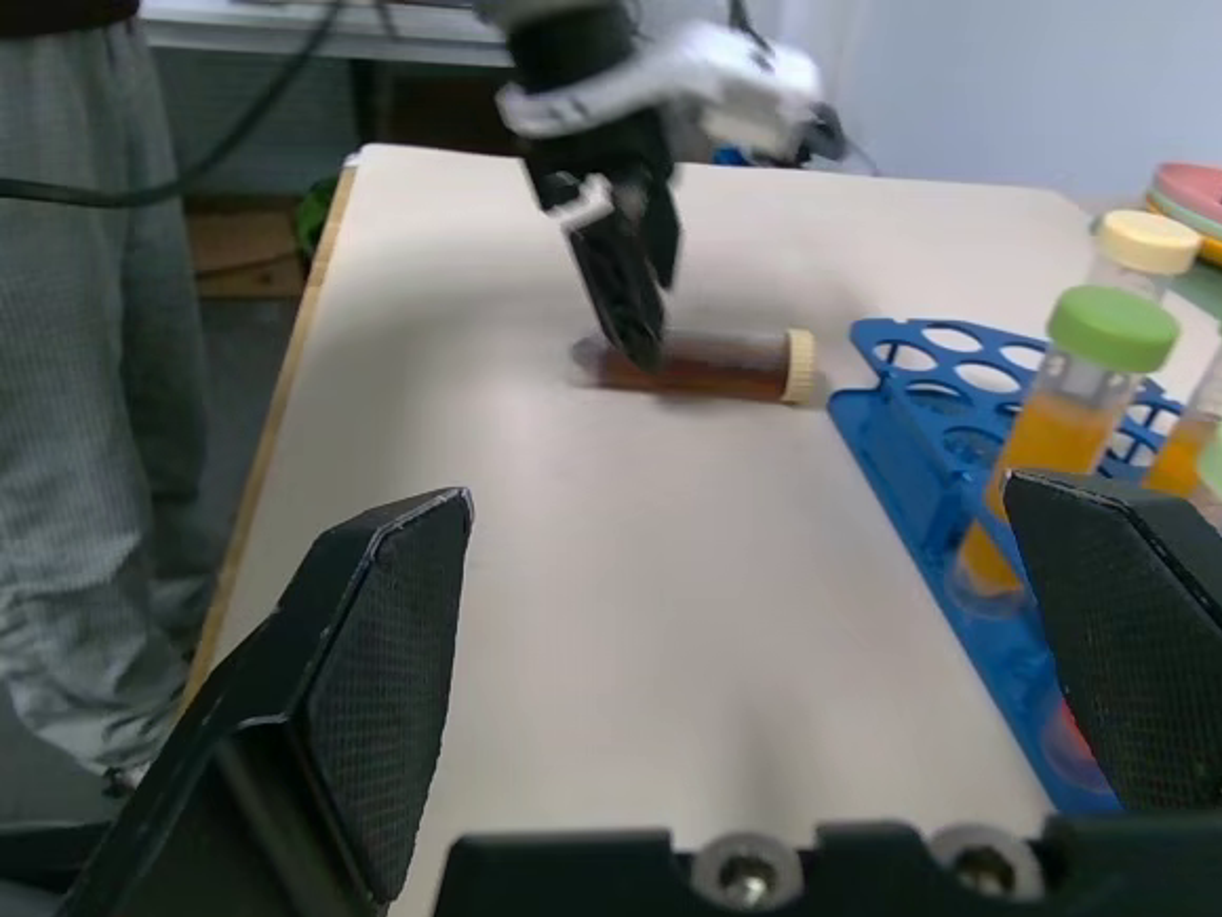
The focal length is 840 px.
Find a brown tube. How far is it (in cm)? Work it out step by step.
Location: (751, 367)
Edge pixels: (586, 367), (814, 367)
Size in the image = 814 − 586 = 228 px
True size ≈ 10.2 cm
Depth = focal length × true size ÷ size in the image = 840 × 10.2 ÷ 228 = 37.6 cm
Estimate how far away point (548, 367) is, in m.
0.38
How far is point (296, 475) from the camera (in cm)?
30.6
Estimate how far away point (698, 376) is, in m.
0.38
